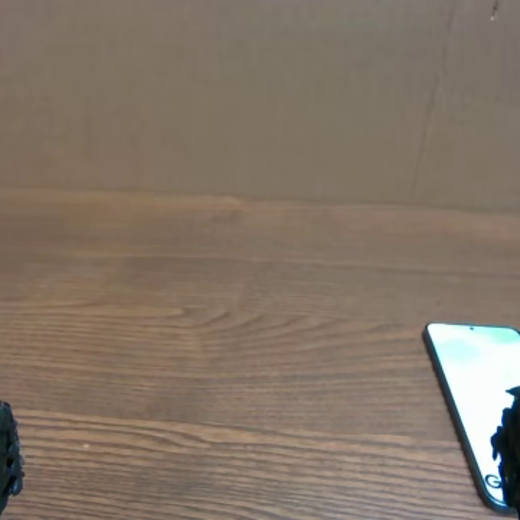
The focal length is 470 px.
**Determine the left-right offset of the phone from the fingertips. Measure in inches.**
right 7.0

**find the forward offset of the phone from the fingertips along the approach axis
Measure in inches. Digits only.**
8.3

